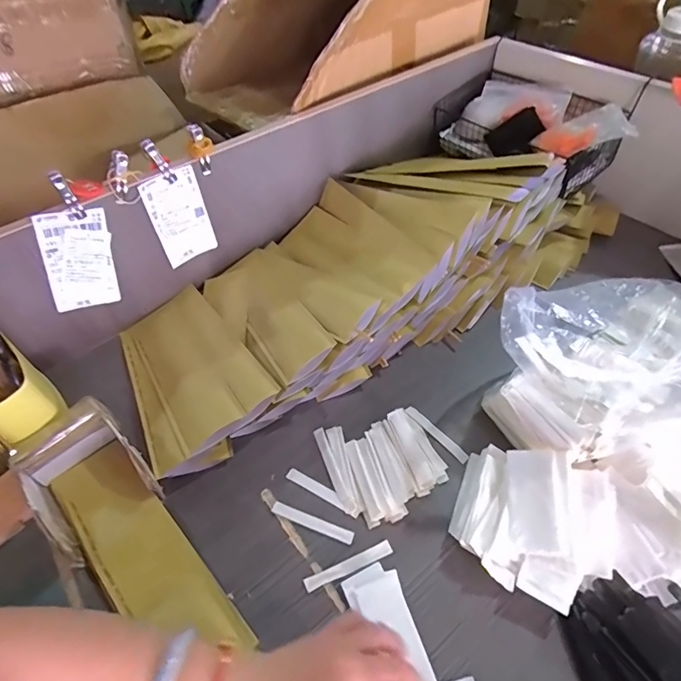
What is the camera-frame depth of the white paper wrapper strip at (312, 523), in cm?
47.2
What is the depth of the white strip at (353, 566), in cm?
44.2
